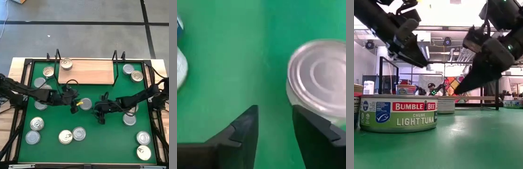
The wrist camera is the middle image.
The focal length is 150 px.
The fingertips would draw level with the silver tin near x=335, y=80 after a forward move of 1.1 inches.
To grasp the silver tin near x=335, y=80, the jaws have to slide right.
